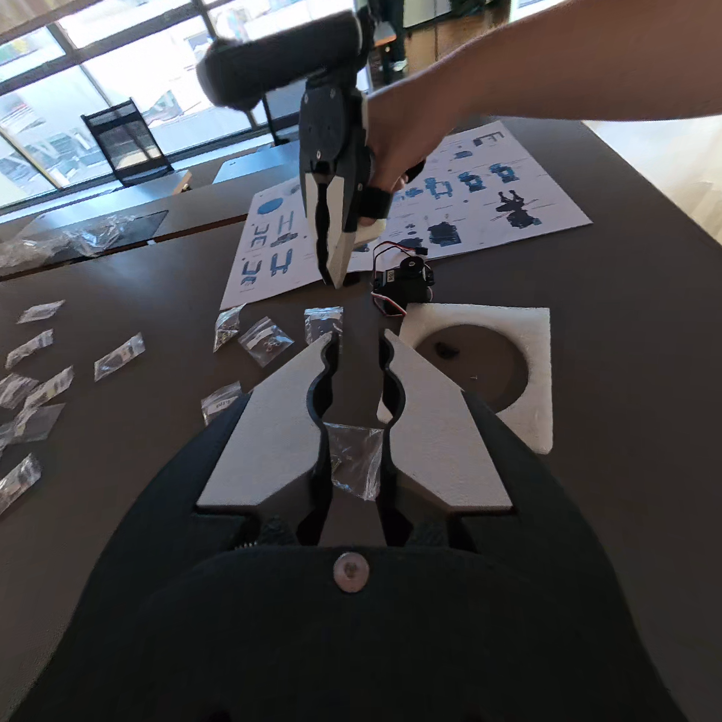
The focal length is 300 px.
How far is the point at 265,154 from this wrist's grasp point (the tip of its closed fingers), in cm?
201.8

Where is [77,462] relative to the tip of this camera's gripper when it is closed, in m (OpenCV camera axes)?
(-0.270, 0.111, 0.137)

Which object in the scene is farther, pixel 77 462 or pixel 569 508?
pixel 77 462

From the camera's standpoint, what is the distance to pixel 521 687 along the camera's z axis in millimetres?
39

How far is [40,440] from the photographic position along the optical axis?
317mm

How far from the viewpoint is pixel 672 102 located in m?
0.214

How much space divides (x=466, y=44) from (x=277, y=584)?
33.6 cm

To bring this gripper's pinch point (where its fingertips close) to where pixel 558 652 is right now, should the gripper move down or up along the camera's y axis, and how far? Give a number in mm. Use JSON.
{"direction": "down", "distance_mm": 54}

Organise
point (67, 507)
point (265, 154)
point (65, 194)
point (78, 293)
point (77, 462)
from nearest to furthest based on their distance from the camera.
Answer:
point (67, 507)
point (77, 462)
point (78, 293)
point (265, 154)
point (65, 194)

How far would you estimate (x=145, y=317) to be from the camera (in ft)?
1.309

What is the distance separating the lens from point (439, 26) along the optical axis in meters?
2.793

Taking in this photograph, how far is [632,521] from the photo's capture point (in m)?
0.169

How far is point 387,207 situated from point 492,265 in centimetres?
12.0

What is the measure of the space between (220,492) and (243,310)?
32.3 centimetres

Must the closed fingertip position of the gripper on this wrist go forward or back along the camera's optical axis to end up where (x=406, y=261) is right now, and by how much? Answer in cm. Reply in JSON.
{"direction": "forward", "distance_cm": 11.1}

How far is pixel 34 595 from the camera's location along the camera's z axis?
0.227m

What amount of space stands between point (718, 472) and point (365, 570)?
237mm

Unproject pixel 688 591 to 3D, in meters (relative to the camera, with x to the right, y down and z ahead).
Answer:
(0.162, 0.114, 0.150)

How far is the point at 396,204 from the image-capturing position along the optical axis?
40.2 cm

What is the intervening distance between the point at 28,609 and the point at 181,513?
0.302 meters

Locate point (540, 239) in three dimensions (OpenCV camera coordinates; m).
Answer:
(0.182, -0.124, 0.308)

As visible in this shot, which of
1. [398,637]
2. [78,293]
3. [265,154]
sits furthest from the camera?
[265,154]

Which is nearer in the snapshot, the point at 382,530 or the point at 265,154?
the point at 382,530

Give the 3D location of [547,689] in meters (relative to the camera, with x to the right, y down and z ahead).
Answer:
(0.024, 0.042, 0.039)

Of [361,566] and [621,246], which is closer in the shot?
[361,566]

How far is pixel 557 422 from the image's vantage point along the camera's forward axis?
0.681 feet

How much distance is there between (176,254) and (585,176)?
0.562m
